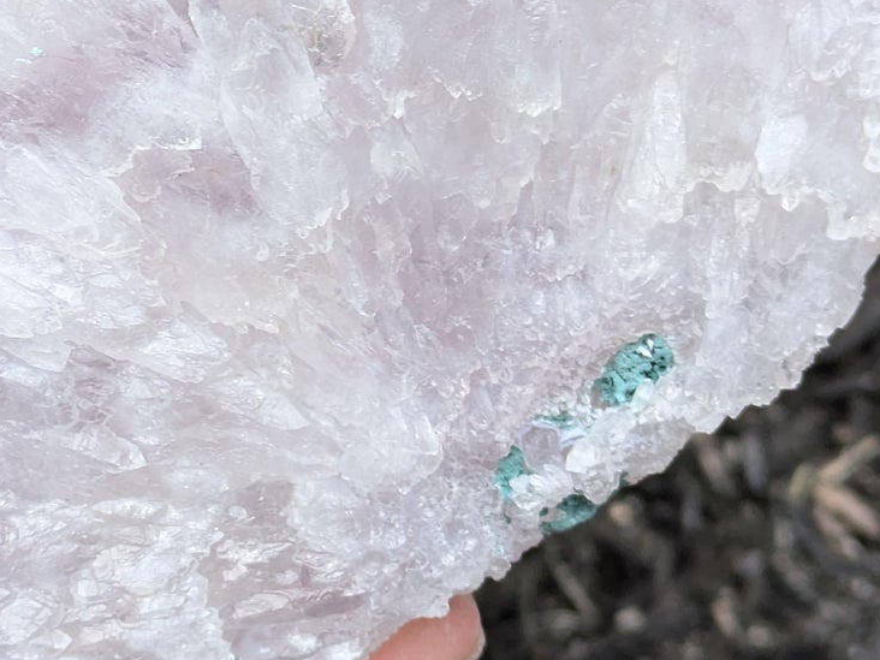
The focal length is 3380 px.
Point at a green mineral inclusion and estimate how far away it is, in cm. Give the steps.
Pixel: (604, 396)
Endpoints: (512, 500), (660, 333)
Apparent span = sqrt((660 - 512)**2 + (500 - 333)**2) = 223 px
Physical span ~ 2.8 cm
Distance = focal length * physical span / apparent span = 3380 * 2.8 / 223 = 42.4 cm
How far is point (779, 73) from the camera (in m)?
0.42
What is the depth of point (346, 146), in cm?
41.4
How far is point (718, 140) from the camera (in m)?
0.42
